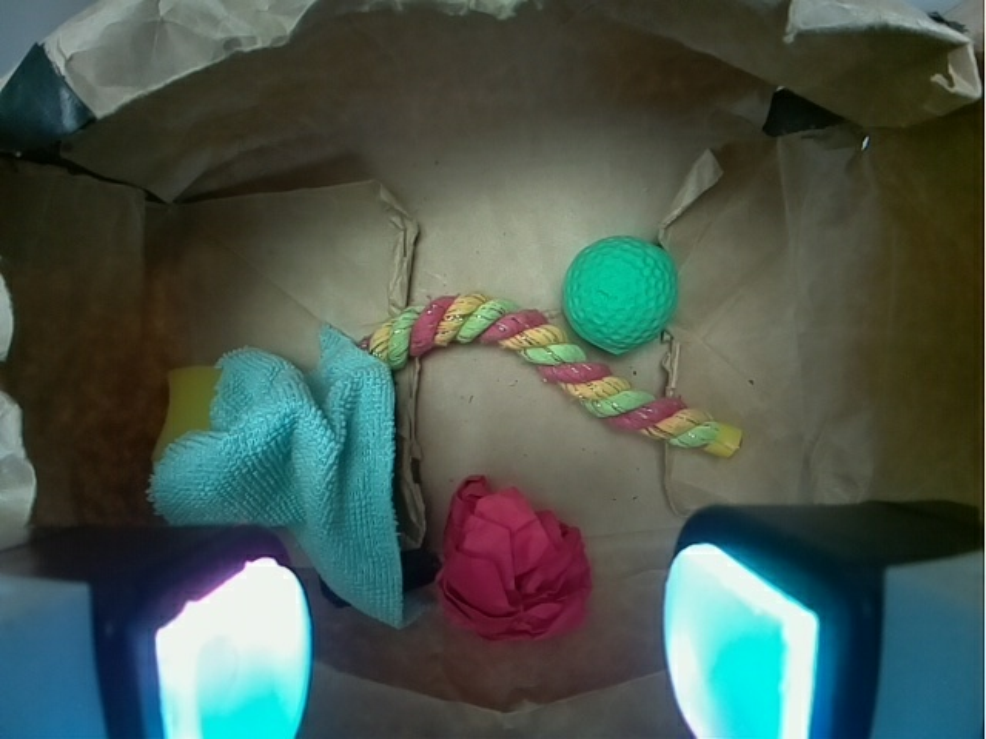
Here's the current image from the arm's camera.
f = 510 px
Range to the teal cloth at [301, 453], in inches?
About 5.7 in
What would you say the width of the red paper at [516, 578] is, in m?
About 0.056 m
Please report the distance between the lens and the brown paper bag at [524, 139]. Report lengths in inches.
About 7.7 in
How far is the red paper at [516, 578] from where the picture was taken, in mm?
About 180 mm
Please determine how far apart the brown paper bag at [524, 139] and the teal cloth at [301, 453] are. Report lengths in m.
About 0.143 m
